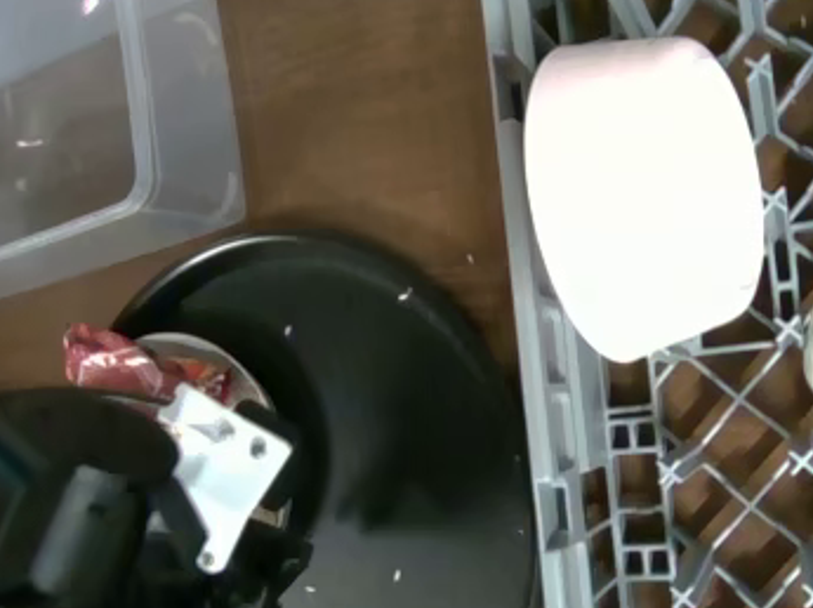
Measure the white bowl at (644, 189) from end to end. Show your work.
Real span ≈ 10.7 cm
Endpoints: (623, 40), (665, 348)
Apparent span = √((665 - 623)² + (348 - 40)²) = 311 px
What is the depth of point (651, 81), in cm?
24.6
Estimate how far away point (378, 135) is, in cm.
47.3
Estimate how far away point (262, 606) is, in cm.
36.1
